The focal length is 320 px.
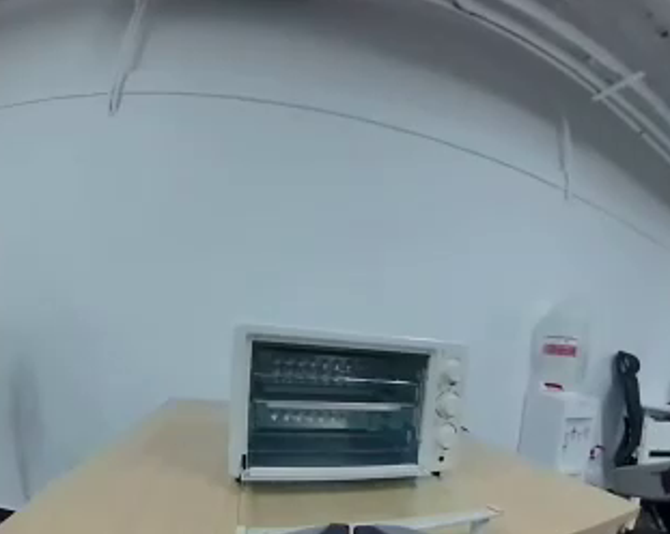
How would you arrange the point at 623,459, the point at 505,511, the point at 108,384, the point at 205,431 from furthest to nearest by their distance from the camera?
the point at 623,459, the point at 108,384, the point at 205,431, the point at 505,511

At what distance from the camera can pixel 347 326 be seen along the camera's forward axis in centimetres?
142.7

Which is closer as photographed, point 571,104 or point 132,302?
point 132,302

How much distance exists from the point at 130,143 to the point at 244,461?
1.550m

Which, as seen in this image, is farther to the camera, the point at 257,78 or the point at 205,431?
the point at 257,78

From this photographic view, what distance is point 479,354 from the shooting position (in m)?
1.544

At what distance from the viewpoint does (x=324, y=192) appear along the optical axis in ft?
5.081

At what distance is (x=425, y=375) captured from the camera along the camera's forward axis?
55.7cm

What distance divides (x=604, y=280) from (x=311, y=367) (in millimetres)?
2329

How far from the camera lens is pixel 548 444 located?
1.301 m

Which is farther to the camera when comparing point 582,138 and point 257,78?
point 582,138

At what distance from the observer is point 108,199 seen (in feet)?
4.413

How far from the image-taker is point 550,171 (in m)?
1.951

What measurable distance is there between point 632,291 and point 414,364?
250.5 centimetres

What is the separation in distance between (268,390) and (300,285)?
926 millimetres

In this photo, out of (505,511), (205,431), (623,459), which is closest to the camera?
(505,511)

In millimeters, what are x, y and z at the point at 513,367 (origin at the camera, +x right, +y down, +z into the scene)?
(986, 504, 1578)

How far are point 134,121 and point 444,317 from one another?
1.759 meters

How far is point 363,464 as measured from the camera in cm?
50.0

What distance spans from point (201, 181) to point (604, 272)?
8.171ft

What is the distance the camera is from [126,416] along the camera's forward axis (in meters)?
1.148

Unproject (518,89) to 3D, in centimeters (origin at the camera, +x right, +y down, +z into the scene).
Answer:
(120.3, -128.9, 206.7)

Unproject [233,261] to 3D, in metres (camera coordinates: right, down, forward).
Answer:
(-0.428, -0.033, 1.390)
